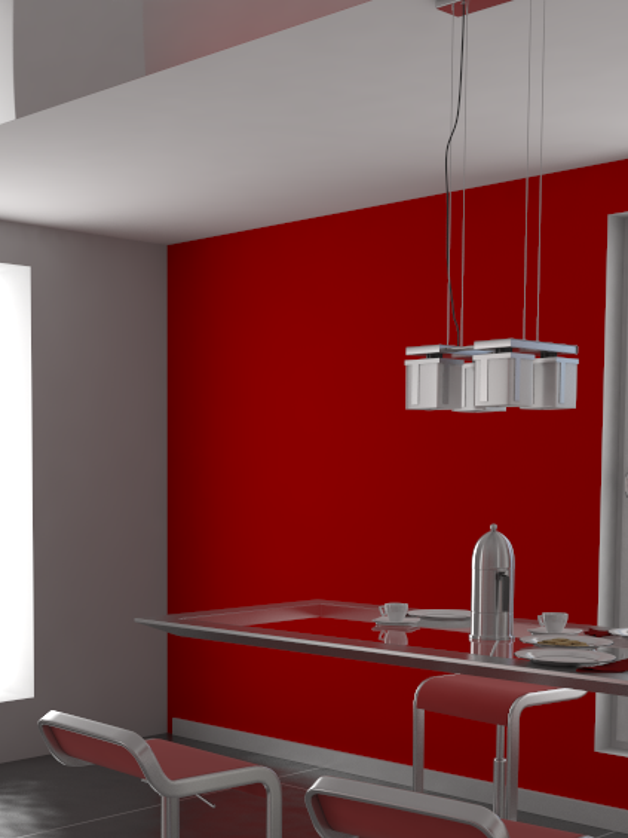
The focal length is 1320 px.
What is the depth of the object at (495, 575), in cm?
329.9
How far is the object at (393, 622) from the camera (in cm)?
361.4
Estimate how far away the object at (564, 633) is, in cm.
336.8
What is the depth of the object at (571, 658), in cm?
290.4
